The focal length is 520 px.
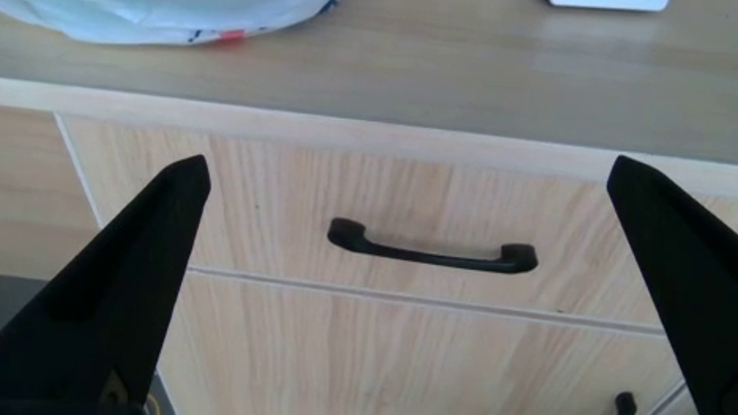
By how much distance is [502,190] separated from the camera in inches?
10.73

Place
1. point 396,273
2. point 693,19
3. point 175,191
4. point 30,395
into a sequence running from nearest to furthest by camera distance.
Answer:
point 30,395
point 175,191
point 396,273
point 693,19

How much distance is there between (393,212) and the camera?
0.293 m

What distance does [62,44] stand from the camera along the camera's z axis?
28.8 centimetres

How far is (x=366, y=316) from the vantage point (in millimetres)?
371

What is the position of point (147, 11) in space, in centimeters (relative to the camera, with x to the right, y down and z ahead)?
(-10.5, -9.3, 24.4)

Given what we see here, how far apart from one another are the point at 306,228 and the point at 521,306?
0.151 meters

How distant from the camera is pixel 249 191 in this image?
0.962 feet

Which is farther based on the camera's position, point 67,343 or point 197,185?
point 197,185

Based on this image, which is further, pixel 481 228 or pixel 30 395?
pixel 481 228

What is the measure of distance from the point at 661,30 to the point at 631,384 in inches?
10.51

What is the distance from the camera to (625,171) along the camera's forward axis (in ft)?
0.407

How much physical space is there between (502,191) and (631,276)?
11.0 centimetres

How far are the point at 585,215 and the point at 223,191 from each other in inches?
7.93

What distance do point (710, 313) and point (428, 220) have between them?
0.676 feet

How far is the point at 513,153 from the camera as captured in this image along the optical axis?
0.257 m

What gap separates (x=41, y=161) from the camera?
98.1 cm

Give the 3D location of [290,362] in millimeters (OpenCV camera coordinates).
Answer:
(-64, 127, 432)

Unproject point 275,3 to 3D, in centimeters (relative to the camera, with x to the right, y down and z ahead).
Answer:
(-4.8, -10.4, 26.4)

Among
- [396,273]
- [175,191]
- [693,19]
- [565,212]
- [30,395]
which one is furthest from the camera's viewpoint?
[693,19]

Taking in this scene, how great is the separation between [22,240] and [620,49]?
126.1 cm

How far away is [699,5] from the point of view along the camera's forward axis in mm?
417

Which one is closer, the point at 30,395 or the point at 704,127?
the point at 30,395
